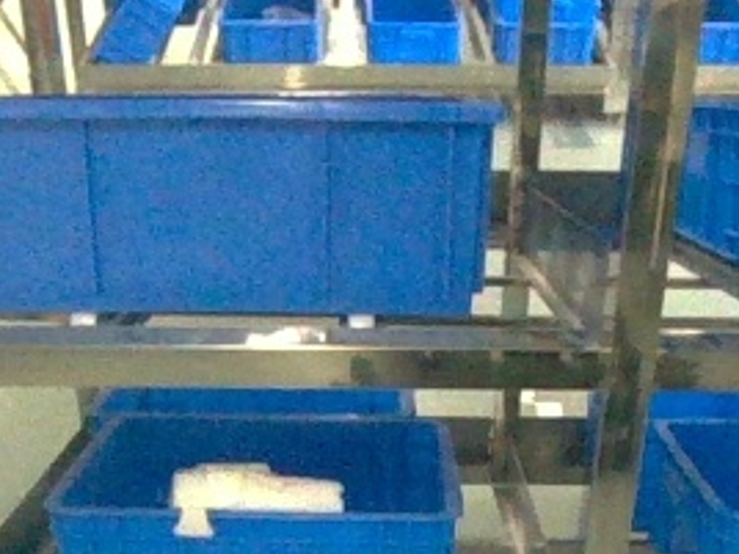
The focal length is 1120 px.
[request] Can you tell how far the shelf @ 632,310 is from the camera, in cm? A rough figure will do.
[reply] 87
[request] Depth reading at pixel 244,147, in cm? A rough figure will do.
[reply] 90
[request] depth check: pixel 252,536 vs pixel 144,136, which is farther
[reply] pixel 252,536
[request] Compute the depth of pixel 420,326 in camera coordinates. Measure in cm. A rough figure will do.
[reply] 94
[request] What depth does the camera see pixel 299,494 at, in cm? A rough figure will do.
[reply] 112
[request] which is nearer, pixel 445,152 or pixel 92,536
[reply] pixel 445,152
